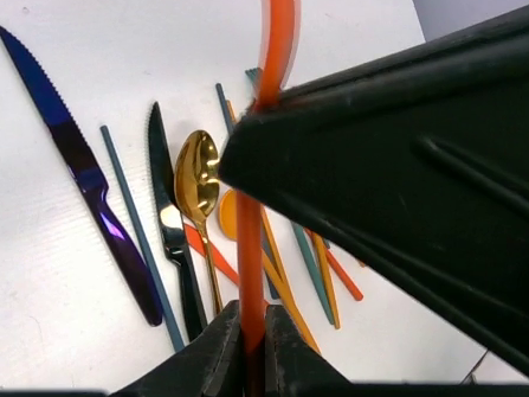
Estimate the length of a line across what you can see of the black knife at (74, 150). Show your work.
Physical size ≈ 20.1 cm
Edges: (18, 40), (161, 318)
Size in pixels = √((161 − 18)² + (318 − 40)²) = 313 px
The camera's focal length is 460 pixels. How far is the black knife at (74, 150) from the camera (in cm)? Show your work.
Depth = focal length × physical size ÷ size in pixels = 460 × 20.1 ÷ 313 = 29.5 cm
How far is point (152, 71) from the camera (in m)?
0.345
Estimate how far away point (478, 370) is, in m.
0.595
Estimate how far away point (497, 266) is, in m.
0.077
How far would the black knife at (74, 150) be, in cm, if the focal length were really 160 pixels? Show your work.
Depth = focal length × physical size ÷ size in pixels = 160 × 20.1 ÷ 313 = 10.3 cm
